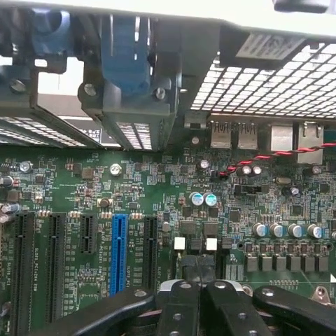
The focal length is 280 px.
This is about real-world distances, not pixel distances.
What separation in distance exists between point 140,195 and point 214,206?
0.171ft

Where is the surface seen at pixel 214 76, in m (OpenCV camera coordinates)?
(0.018, -0.035, 0.105)

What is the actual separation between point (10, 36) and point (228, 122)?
0.423 feet

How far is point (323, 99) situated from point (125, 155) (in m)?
0.124

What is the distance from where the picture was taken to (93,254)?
18.8 cm

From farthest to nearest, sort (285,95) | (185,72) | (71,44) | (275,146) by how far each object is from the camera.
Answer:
(275,146), (285,95), (185,72), (71,44)

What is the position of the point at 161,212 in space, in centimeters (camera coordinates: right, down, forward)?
(-0.4, 3.1, 19.0)

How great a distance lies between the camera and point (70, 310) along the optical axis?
185mm

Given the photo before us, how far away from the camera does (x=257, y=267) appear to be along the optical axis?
188mm

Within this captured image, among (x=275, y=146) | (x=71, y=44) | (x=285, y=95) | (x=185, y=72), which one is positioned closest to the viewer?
(x=71, y=44)

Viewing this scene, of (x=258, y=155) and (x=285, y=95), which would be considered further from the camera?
(x=258, y=155)

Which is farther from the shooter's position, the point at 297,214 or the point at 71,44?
the point at 297,214

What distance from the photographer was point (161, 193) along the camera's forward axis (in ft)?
0.626

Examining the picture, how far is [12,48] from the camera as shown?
0.080 metres

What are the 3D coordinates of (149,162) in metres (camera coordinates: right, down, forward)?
(-0.013, -0.004, 0.192)

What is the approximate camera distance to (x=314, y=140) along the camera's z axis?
16.7 centimetres

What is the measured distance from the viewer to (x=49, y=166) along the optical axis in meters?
0.189

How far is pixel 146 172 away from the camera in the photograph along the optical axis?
0.627ft

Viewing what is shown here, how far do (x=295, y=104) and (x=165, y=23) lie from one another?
0.091 m

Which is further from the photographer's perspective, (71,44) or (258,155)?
(258,155)

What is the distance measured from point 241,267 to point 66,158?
14.3 cm

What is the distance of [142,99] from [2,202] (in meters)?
0.152

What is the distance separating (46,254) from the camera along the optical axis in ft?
0.610
